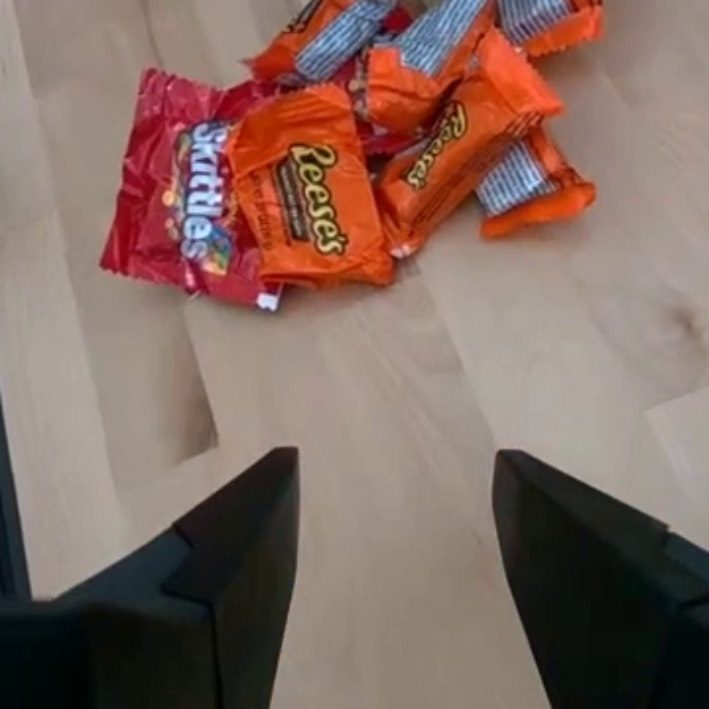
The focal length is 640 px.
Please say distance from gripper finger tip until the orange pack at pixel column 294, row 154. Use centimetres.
Estimated at 17 cm.
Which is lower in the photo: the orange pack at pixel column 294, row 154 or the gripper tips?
The gripper tips are lower in the photo.
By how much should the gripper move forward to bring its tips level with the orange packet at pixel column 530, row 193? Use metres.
Roughly 0.14 m ahead of the tips.
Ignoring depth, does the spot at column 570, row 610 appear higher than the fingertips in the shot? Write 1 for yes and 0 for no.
0.
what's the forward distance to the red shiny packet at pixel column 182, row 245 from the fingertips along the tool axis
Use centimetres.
The red shiny packet at pixel column 182, row 245: 16 cm.
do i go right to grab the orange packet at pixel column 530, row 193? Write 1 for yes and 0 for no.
1
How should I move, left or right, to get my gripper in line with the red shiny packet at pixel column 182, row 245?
Should be left.
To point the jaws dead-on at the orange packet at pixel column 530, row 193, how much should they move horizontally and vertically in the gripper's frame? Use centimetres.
Shift 6 cm to the right and 3 cm up.
